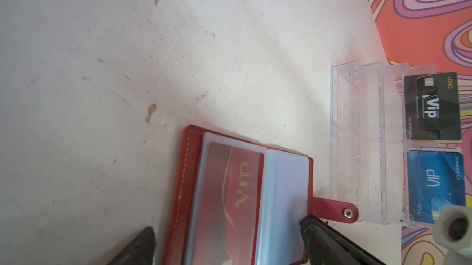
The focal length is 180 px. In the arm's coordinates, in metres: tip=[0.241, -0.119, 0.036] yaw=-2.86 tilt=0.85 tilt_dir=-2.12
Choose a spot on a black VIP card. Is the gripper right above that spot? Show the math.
Black VIP card: pixel (432, 99)
Going straight down, the gripper lands at: (208, 227)
Error right in the image ≈ 0.291 m
Error up in the image ≈ 0.106 m
Image right, in the arm's axes = (cos(yaw), sin(yaw)) = (cos(-2.86), sin(-2.86)) = (-0.961, -0.278)
Image up, in the arm's axes = (-sin(yaw), cos(yaw)) = (0.278, -0.961)
Move = error right × image right + error up × image up = 0.291 × (-0.961, -0.278) + 0.106 × (0.278, -0.961) = (-0.250, -0.183) m
New position = tip + move = (0.241, -0.119) + (-0.250, -0.183) = (-0.009, -0.302) m
Distance to move = √((-0.250)² + (-0.183)²) = 0.310 m
Lined up (within 0.02 m)? 0.310 ≥ 0.02, so no
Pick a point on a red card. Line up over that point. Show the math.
Red card: pixel (225, 241)
Going straight down, the gripper lands at: (208, 227)
Error right in the image ≈ 0.012 m
Error up in the image ≈ -0.011 m
Image right, in the arm's axes = (cos(yaw), sin(yaw)) = (cos(-2.86), sin(-2.86)) = (-0.961, -0.278)
Image up, in the arm's axes = (-sin(yaw), cos(yaw)) = (0.278, -0.961)
Move = error right × image right + error up × image up = 0.012 × (-0.961, -0.278) + (-0.011) × (0.278, -0.961) = (-0.015, 0.007) m
New position = tip + move = (0.241, -0.119) + (-0.015, 0.007) = (0.226, -0.112) m
Distance to move = √((-0.015)² + 0.007²) = 0.017 m
Lined up before the move (within 0.02 m)? 0.017 < 0.02, so yes
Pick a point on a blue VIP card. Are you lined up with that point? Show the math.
Blue VIP card: pixel (435, 168)
Going straight down, the gripper lands at: (208, 227)
Error right in the image ≈ 0.282 m
Error up in the image ≈ 0.021 m
Image right, in the arm's axes = (cos(yaw), sin(yaw)) = (cos(-2.86), sin(-2.86)) = (-0.961, -0.278)
Image up, in the arm's axes = (-sin(yaw), cos(yaw)) = (0.278, -0.961)
Move = error right × image right + error up × image up = 0.282 × (-0.961, -0.278) + 0.021 × (0.278, -0.961) = (-0.265, -0.099) m
New position = tip + move = (0.241, -0.119) + (-0.265, -0.099) = (-0.024, -0.218) m
Distance to move = √((-0.265)² + (-0.099)²) = 0.283 m
Lined up (within 0.02 m)? 0.283 ≥ 0.02, so no
